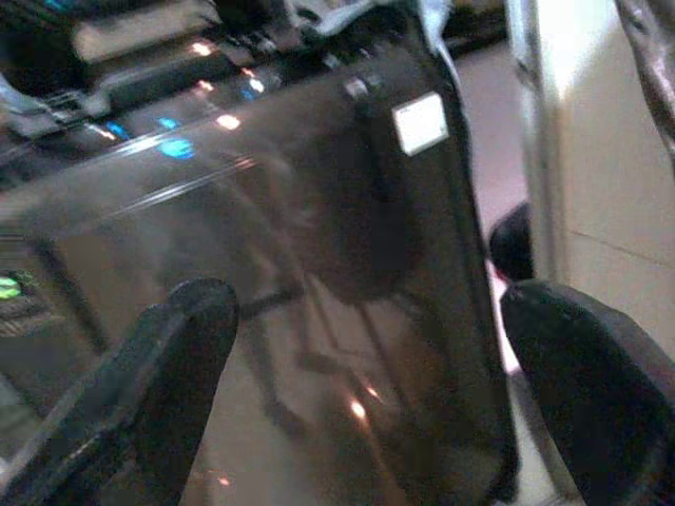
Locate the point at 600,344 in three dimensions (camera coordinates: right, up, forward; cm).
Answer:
(4.3, -1.5, 7.0)

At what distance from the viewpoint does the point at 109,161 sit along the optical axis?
368 millimetres

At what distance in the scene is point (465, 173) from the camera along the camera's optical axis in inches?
20.18

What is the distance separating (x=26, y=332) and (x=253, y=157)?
25.9 centimetres

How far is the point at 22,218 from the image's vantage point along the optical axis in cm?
35.7

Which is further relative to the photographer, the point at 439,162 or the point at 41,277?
the point at 439,162

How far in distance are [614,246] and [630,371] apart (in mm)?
478

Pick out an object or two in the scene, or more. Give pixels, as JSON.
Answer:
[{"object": "glossy black washer", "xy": [316, 265]}]

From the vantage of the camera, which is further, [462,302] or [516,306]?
[462,302]

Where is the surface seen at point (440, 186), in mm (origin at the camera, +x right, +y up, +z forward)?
(115, 80, 502)

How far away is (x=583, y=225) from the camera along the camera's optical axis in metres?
0.497

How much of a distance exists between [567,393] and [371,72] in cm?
41.5

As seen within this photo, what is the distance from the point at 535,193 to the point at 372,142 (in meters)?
0.235

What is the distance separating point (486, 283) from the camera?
587mm

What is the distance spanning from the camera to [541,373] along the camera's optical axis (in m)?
0.088

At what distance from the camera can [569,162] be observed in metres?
0.479

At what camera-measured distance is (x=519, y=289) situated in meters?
0.096

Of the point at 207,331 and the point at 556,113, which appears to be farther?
the point at 556,113
